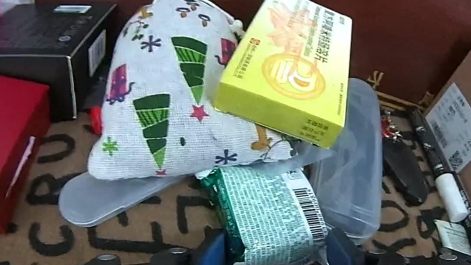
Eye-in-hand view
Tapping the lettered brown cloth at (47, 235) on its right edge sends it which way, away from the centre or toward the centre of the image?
away from the centre
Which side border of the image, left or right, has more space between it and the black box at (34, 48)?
right
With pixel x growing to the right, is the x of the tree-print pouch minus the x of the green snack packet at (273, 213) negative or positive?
negative
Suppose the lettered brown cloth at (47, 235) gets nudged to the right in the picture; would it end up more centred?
yes
